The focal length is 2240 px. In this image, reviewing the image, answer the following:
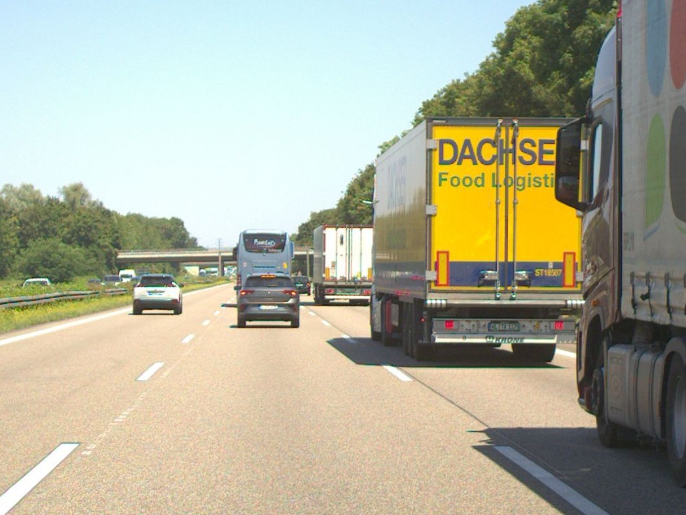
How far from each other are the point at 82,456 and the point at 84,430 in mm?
2816

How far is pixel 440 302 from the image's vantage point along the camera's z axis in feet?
122

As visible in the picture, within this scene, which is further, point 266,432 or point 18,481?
point 266,432

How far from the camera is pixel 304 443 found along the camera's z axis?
64.4 ft

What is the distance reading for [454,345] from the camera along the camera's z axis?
123ft

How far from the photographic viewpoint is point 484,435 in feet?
68.8

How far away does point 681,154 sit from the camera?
53.9 ft

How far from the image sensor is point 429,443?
65.2 ft

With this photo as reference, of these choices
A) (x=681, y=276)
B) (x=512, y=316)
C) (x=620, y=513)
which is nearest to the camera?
(x=620, y=513)

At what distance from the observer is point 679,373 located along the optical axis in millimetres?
16614

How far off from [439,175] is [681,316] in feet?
68.2

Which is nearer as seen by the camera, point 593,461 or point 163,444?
point 593,461

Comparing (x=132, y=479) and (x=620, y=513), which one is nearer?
(x=620, y=513)

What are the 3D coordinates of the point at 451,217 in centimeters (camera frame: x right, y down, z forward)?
(166, -62, 3456)

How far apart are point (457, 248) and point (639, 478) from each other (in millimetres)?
17658

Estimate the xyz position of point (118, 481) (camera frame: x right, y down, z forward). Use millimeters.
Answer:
(-1631, 1616, 16270)

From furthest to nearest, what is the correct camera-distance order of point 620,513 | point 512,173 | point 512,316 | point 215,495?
point 512,316, point 512,173, point 215,495, point 620,513

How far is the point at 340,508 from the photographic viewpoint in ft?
47.3

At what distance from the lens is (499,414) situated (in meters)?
24.2

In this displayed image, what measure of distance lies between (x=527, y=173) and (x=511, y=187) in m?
0.34

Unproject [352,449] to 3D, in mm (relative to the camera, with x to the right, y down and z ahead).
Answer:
(82, 1629, 19162)

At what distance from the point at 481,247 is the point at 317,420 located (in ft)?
40.3

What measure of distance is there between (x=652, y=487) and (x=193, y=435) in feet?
18.7
